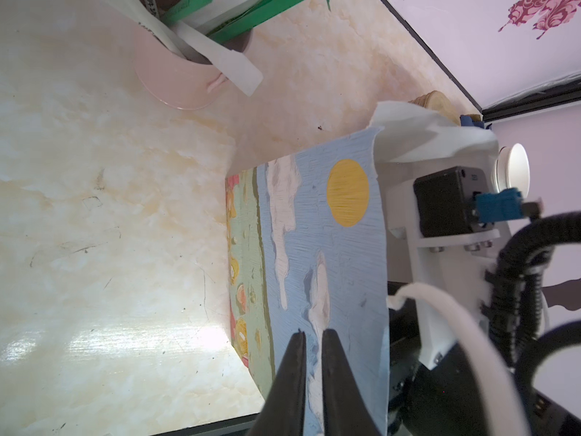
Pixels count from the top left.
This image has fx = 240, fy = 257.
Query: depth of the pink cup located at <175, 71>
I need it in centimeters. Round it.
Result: 22
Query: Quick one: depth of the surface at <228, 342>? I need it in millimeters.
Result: 339
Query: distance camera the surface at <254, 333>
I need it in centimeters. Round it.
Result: 24
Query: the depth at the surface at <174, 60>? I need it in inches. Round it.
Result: 8
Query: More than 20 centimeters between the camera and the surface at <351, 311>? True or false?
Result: false
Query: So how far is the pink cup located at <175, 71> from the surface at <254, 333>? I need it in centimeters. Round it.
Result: 23
